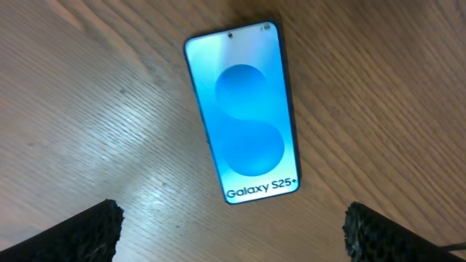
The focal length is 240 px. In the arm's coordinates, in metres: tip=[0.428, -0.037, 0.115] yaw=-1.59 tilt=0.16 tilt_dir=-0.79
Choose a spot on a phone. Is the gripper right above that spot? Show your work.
Phone: pixel (235, 55)
Going straight down, the gripper lands at: (218, 125)
Error right in the image ≈ 0.014 m
Error up in the image ≈ 0.057 m
Image right, in the arm's axes = (cos(yaw), sin(yaw)) = (cos(-1.59), sin(-1.59)) = (-0.019, -1.000)
Image up, in the arm's axes = (-sin(yaw), cos(yaw)) = (1.000, -0.019)
Move = error right * image right + error up * image up = 0.014 * (-0.019, -1.000) + 0.057 * (1.000, -0.019) = (0.057, -0.015) m
Goal = tip + move = (0.428, -0.037) + (0.057, -0.015) = (0.485, -0.052) m
Distance to move = sqrt(0.057^2 + (-0.015)^2) = 0.059 m
Lined up (within 0.02 m)? 0.059 >= 0.02, so no
